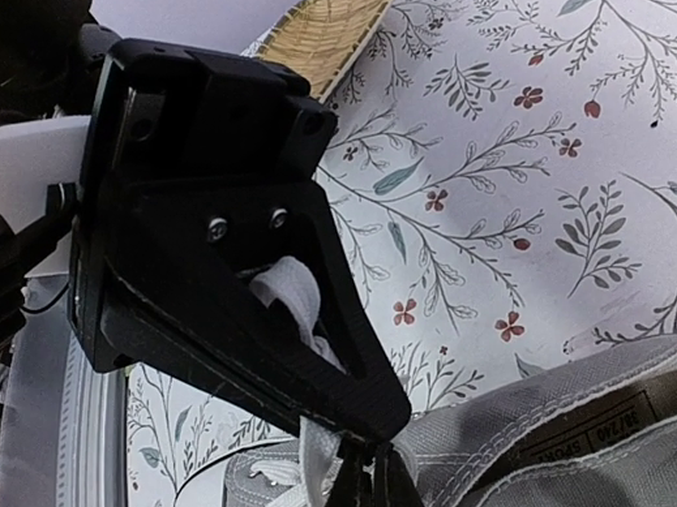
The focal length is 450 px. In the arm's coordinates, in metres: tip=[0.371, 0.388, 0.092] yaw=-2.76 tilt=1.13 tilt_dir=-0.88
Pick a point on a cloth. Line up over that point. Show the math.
Cloth: at (551, 172)
Going straight down, the gripper lands at: (492, 475)
Error right in the image: about 0.051 m
Error up in the image: about 0.128 m
Image right, in the arm's axes = (cos(yaw), sin(yaw)) = (cos(-2.76), sin(-2.76)) = (-0.928, -0.372)
Image up, in the arm's axes = (-sin(yaw), cos(yaw)) = (0.372, -0.928)
Move = error right * image right + error up * image up = 0.051 * (-0.928, -0.372) + 0.128 * (0.372, -0.928) = (0.000, -0.138) m
Goal = tip + move = (0.371, 0.388) + (0.000, -0.138) = (0.371, 0.250) m
Distance to move = sqrt(0.000^2 + (-0.138)^2) = 0.138 m
Lined up before the move (within 0.02 m)? 0.138 >= 0.02, so no
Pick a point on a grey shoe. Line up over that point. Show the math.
Grey shoe: at (591, 455)
Going straight down, the gripper lands at: (492, 475)
Error right in the image: about 0.041 m
Error up in the image: about -0.002 m
Image right, in the arm's axes = (cos(yaw), sin(yaw)) = (cos(-2.76), sin(-2.76)) = (-0.928, -0.372)
Image up, in the arm's axes = (-sin(yaw), cos(yaw)) = (0.372, -0.928)
Move = error right * image right + error up * image up = 0.041 * (-0.928, -0.372) + (-0.002) * (0.372, -0.928) = (-0.039, -0.013) m
Goal = tip + move = (0.371, 0.388) + (-0.039, -0.013) = (0.332, 0.375) m
Distance to move = sqrt((-0.039)^2 + (-0.013)^2) = 0.041 m
Lined up before the move (within 0.02 m)? 0.041 >= 0.02, so no
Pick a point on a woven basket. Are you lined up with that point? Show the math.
Woven basket: at (325, 31)
Going straight down, the gripper lands at: (492, 475)
Error right in the image: about -0.088 m
Error up in the image: about 0.379 m
Image right, in the arm's axes = (cos(yaw), sin(yaw)) = (cos(-2.76), sin(-2.76)) = (-0.928, -0.372)
Image up, in the arm's axes = (-sin(yaw), cos(yaw)) = (0.372, -0.928)
Move = error right * image right + error up * image up = -0.088 * (-0.928, -0.372) + 0.379 * (0.372, -0.928) = (0.223, -0.319) m
Goal = tip + move = (0.371, 0.388) + (0.223, -0.319) = (0.594, 0.069) m
Distance to move = sqrt(0.223^2 + (-0.319)^2) = 0.389 m
Lined up (within 0.02 m)? 0.389 >= 0.02, so no
